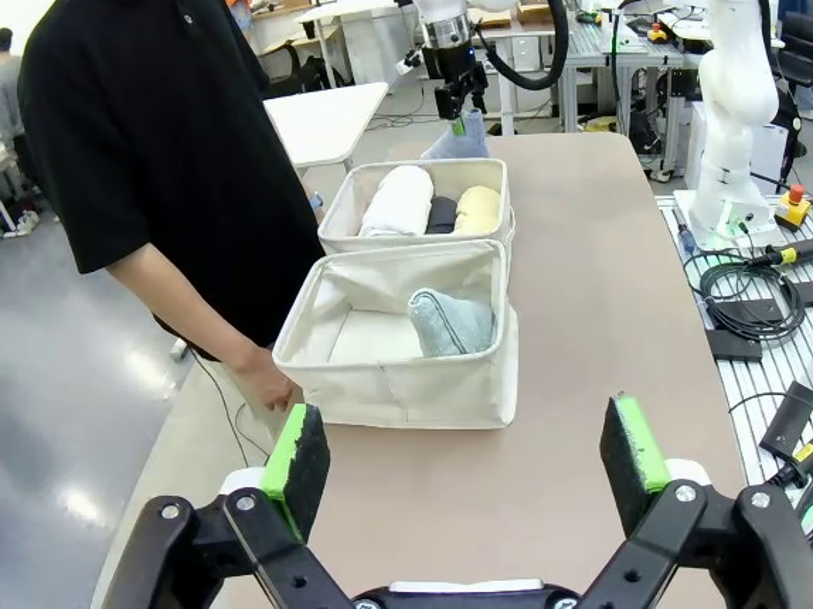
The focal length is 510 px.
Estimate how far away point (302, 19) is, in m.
3.039
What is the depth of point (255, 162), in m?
0.755
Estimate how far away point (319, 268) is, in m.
0.739
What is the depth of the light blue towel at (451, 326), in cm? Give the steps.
Physical size ≈ 6.2 cm
Endpoints: (451, 298), (451, 354)
Apparent size = 354 − 298 = 56 px
Depth = focal length × physical size / apparent size = 510 × 6.2 / 56 = 56.5 cm
